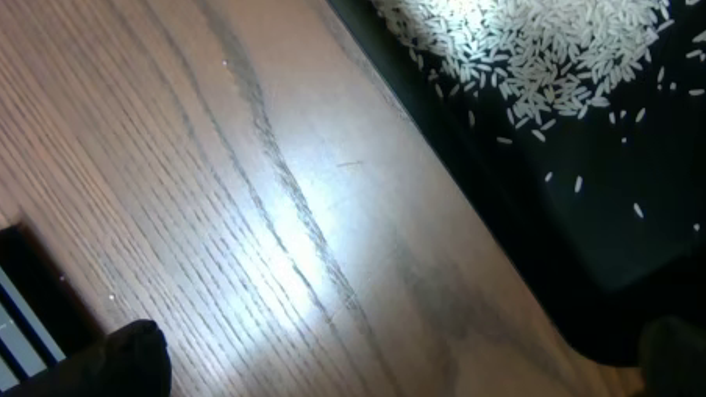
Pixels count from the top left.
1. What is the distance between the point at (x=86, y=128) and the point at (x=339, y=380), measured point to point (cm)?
17.4 centimeters
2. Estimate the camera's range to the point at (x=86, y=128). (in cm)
25.6 centimeters
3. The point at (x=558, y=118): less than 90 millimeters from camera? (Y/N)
N
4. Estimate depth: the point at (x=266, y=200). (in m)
0.243 meters
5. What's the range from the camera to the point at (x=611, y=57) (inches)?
7.4 inches
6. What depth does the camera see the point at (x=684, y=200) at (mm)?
196 millimeters
